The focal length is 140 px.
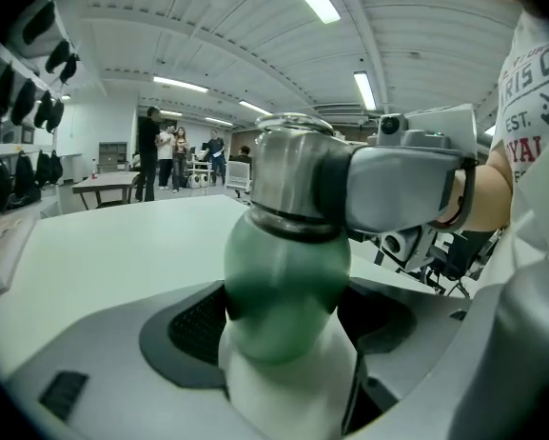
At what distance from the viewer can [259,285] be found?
0.252ft

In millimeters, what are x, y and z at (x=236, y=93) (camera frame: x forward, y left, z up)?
(3117, 1103, 3493)

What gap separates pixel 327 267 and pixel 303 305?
0.03m

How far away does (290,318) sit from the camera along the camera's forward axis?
0.08 meters

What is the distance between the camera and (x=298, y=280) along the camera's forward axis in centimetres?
7.2

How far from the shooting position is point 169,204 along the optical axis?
1.119ft

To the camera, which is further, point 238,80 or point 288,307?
point 238,80

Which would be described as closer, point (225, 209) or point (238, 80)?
point (225, 209)

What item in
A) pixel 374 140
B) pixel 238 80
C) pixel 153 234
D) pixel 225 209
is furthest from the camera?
pixel 238 80

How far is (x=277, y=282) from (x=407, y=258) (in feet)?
0.36

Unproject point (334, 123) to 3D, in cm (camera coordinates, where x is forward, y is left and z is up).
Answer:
(353.1, -176.9, 286.2)

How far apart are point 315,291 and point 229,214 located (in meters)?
0.30

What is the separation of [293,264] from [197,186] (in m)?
4.61

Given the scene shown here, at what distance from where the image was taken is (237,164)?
2444mm

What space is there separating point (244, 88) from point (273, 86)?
814 mm

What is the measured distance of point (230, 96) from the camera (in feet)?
10.74

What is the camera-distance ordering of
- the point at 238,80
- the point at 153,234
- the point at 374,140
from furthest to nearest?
the point at 238,80
the point at 153,234
the point at 374,140

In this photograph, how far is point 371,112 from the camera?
2505 mm

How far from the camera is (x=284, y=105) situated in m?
3.57

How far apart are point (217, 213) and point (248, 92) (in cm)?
438.6

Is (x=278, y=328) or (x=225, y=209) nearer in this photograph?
(x=278, y=328)

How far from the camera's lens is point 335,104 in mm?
2760

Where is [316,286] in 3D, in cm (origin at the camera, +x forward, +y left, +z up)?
(7.4, -2.3, -3.7)
